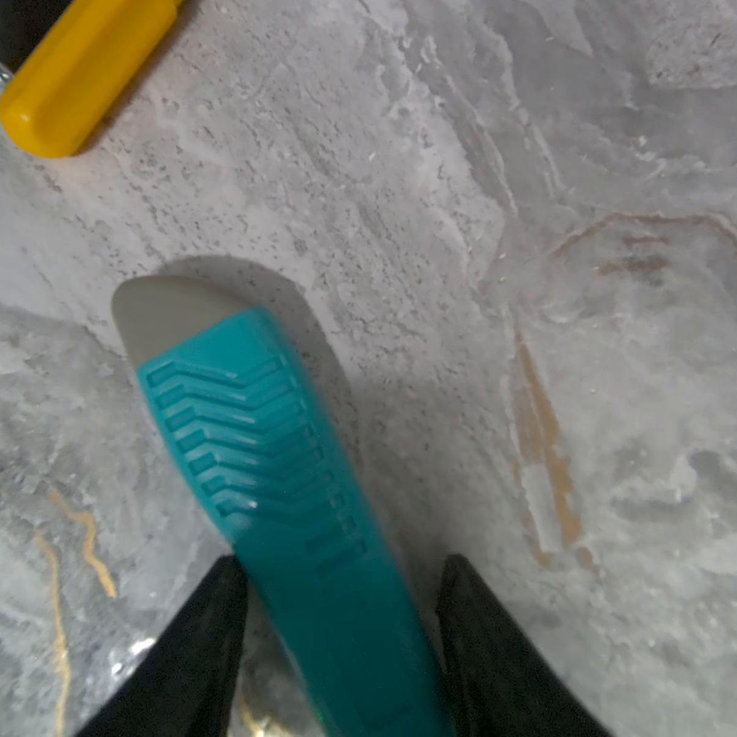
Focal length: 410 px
Prompt: If you average the pixel positions of the yellow-handled screwdriver at <83, 70> and the art knife at <272, 446>, is the result to the left or right of the art knife at <272, 446>?
Response: left

Prompt: If this image were projected onto a thin screen and watched from behind the screen, would the yellow-handled screwdriver at <83, 70> appear to the right or left of the art knife at <272, 446>?
Response: right

